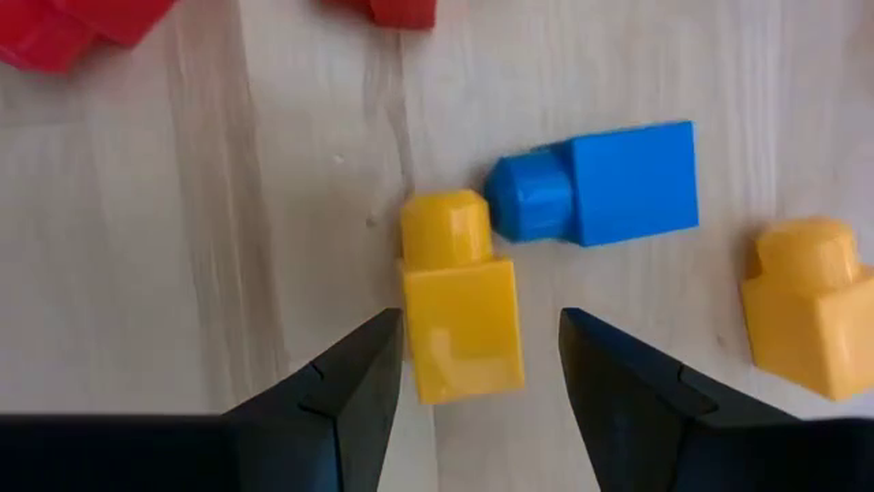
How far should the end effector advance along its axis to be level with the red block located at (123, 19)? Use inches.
1.2 inches
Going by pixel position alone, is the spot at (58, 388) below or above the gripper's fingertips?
below
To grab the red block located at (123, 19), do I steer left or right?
left
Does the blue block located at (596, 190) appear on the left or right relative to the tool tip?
right
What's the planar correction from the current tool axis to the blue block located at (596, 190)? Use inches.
right: 1.3 inches, up: 1.1 inches
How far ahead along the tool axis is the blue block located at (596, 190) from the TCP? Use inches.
0.9 inches
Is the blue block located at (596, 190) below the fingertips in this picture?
no
